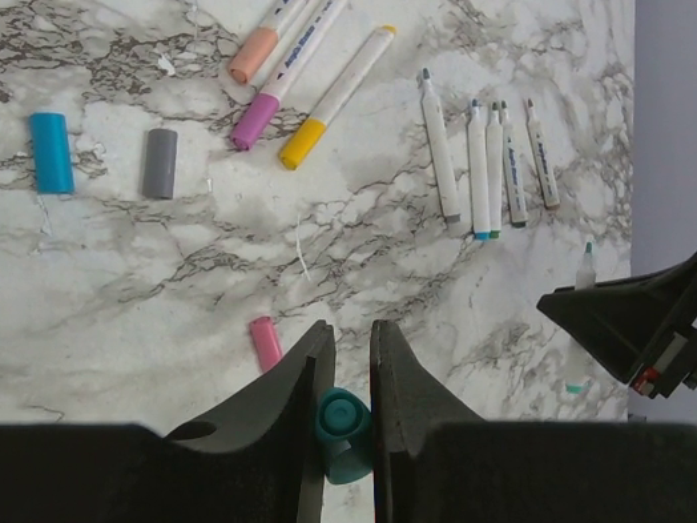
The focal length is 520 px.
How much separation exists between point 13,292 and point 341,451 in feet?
0.535

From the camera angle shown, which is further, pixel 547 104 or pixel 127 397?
pixel 547 104

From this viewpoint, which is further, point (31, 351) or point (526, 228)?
point (526, 228)

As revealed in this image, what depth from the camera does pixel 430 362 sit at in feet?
1.287

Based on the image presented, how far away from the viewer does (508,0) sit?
44.4 centimetres

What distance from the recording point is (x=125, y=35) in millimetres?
231

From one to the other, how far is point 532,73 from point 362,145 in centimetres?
24.2

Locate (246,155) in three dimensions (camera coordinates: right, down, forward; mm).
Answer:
(-52, -55, 275)

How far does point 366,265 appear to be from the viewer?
34.0 cm

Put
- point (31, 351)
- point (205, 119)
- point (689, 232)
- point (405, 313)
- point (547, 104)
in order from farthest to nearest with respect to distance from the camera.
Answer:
1. point (689, 232)
2. point (547, 104)
3. point (405, 313)
4. point (205, 119)
5. point (31, 351)

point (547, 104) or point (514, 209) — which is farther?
point (547, 104)

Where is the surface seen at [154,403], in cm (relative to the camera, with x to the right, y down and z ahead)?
(-9.0, 6.7, 24.8)

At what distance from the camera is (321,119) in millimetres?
295

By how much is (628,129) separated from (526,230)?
0.999ft

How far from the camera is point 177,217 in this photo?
0.824 feet

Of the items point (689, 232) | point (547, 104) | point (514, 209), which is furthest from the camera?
point (689, 232)

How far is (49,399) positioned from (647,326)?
1.067 feet

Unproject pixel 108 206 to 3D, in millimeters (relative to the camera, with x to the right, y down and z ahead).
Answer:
(-103, -23, 229)

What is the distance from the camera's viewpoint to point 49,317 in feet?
0.710

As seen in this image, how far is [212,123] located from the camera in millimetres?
261

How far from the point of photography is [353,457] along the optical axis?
111mm

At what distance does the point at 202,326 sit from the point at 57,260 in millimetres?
72

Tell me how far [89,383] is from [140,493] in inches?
8.67
